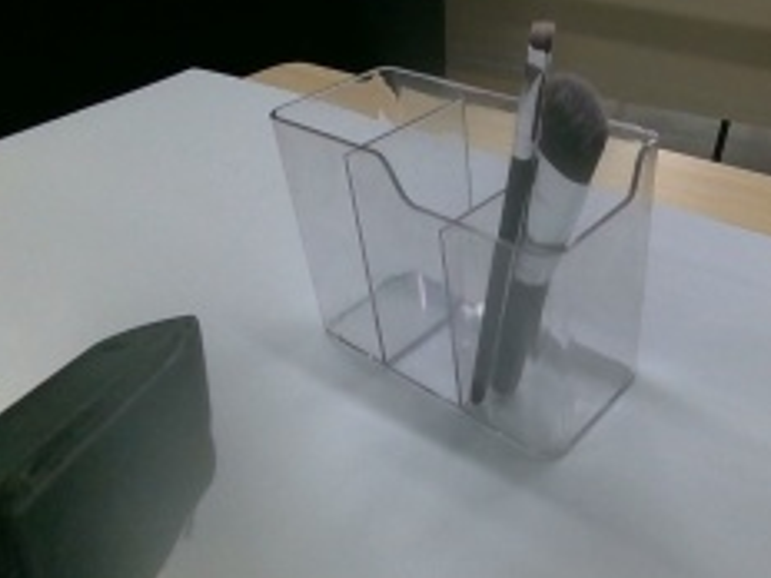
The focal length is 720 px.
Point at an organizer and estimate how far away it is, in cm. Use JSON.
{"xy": [423, 230], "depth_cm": 22.9}
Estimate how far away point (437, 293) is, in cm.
24.2
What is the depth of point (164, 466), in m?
0.077
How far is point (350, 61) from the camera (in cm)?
122.8
